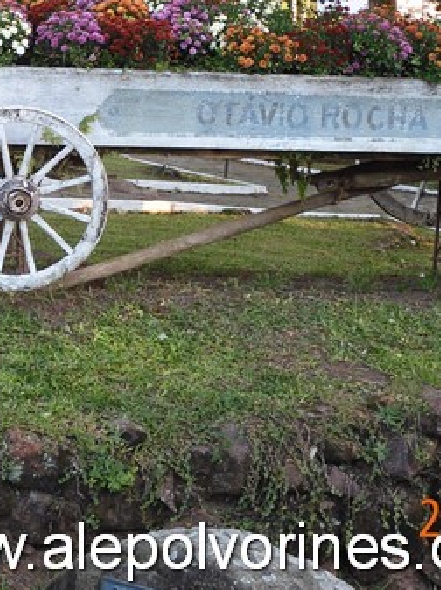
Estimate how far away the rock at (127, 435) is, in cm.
425.8
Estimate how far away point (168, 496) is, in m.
4.227
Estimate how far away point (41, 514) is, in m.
4.180
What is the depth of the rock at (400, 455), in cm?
446.9
